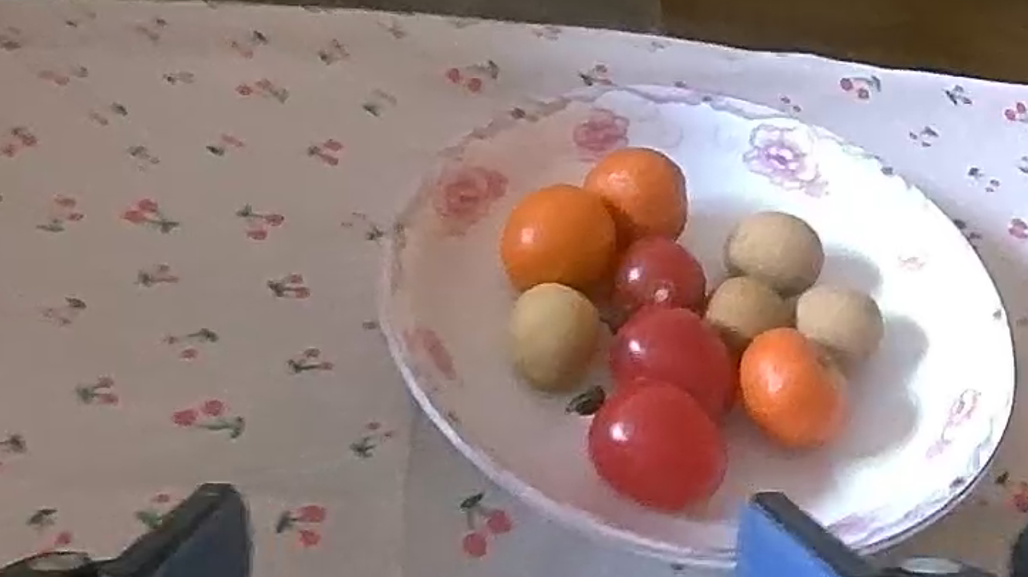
The white flowered plate at pixel [933, 392] should sit in the middle of the final image. Adding canvas is not allowed, only trimming: which side, right or left? -> left
Could a hand that only just wraps around the red tomato at pixel [657, 444] manage to wrap around the white flowered plate at pixel [933, 392]? -> no
